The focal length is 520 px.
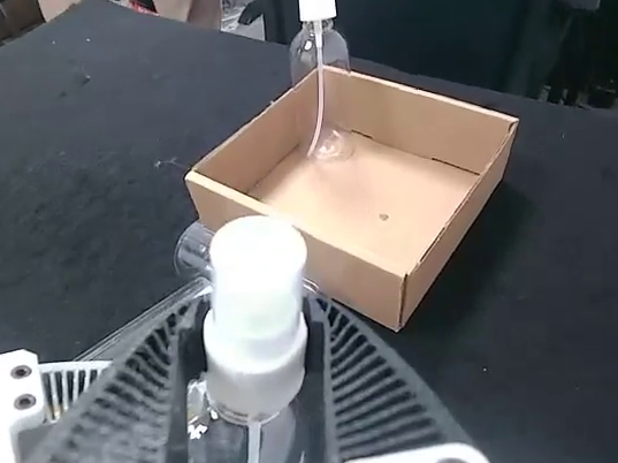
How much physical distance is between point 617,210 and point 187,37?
384 millimetres

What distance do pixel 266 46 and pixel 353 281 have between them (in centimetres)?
28.6

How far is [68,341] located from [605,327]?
11.04 inches

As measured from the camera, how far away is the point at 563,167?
0.336 m

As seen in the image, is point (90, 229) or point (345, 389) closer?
point (345, 389)

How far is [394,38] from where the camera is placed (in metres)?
0.637

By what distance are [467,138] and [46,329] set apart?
10.83 inches

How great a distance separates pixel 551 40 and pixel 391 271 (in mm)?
511

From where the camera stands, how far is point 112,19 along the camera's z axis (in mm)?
519

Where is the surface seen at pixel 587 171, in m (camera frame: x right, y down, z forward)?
(0.175, -0.038, 0.333)

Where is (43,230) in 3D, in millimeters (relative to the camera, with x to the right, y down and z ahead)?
(-173, 0, 336)

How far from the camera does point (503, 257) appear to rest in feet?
0.966

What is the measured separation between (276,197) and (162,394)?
0.808ft

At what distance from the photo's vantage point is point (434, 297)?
0.281 m

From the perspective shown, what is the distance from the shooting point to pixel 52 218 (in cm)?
34.2

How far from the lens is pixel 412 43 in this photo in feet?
2.072

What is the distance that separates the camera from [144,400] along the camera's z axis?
9.5 cm

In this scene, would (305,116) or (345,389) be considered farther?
(305,116)

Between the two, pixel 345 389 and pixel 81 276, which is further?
pixel 81 276

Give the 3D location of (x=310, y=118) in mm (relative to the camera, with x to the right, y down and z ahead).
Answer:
(1, -80, 365)

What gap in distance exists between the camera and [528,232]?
12.00 inches
